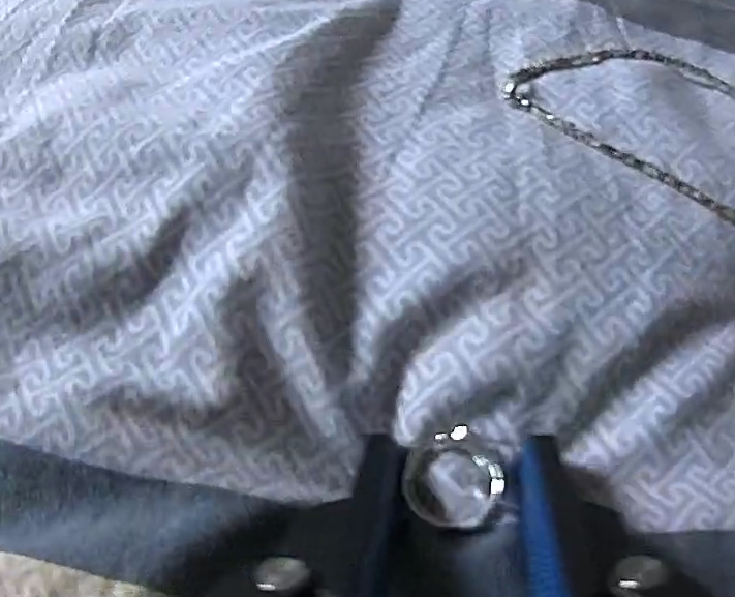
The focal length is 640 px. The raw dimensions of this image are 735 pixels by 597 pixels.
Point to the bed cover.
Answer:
[160,211]

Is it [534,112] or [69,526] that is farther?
[534,112]

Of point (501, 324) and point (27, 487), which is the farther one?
point (501, 324)

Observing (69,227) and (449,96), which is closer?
(69,227)

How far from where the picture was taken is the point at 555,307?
0.419ft

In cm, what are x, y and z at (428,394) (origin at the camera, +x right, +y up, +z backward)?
(1.1, -1.8, -11.5)

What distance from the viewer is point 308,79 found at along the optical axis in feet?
0.532

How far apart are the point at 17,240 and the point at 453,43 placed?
0.135 metres

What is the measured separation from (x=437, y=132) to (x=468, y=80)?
2.7 centimetres

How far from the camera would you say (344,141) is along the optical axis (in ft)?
0.496

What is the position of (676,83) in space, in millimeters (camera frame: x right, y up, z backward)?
(97, 70, -178)

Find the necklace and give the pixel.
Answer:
(678,150)

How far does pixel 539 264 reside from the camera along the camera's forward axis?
134mm

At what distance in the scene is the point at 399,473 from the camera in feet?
0.347

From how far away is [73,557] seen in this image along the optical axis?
88 millimetres

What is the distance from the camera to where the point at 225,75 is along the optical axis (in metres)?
0.161

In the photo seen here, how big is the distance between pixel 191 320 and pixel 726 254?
12.3 centimetres

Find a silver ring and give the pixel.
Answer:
(454, 480)

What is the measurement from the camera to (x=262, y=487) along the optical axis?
102 millimetres

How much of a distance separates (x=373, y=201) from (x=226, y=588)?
91 millimetres
